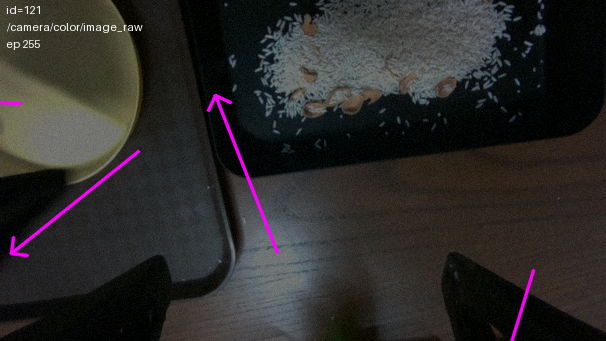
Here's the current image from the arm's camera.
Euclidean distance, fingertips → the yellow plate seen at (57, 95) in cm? about 29 centimetres
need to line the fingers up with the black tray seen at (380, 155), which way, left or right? right
